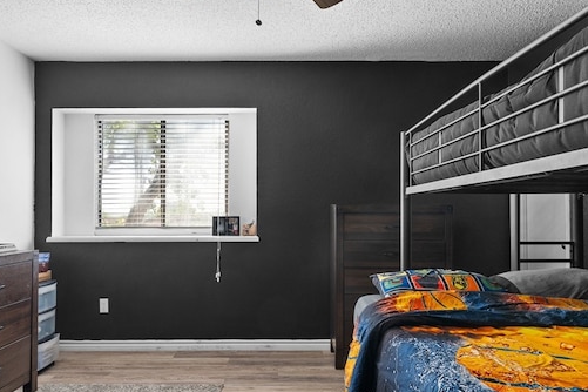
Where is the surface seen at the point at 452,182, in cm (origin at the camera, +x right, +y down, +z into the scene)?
(71, -6, 241)

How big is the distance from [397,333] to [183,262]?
258 centimetres

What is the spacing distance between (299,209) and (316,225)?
19cm

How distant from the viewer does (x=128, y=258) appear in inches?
171

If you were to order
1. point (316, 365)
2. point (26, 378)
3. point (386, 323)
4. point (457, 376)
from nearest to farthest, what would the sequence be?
1. point (457, 376)
2. point (386, 323)
3. point (26, 378)
4. point (316, 365)

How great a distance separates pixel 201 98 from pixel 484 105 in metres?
2.80

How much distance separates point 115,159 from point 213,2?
1.93 metres

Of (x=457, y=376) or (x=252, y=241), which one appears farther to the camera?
(x=252, y=241)

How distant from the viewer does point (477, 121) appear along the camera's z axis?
7.44 feet

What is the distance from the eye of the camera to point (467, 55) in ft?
14.2

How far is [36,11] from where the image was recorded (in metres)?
3.28

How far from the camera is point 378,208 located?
3911 millimetres

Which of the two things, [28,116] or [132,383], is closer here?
[132,383]

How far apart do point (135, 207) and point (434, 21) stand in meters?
2.79

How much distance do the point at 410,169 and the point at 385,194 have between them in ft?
3.78

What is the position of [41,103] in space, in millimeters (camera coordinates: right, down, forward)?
(-2067, -754, 4359)

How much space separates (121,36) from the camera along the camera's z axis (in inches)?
149

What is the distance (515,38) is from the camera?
3.91 metres

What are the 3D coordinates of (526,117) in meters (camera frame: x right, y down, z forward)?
(0.74, -0.25, 1.74)

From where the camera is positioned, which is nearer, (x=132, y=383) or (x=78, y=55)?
(x=132, y=383)

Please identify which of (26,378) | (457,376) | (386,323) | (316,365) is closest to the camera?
(457,376)

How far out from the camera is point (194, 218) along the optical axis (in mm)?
4589

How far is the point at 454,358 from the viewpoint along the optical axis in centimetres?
170
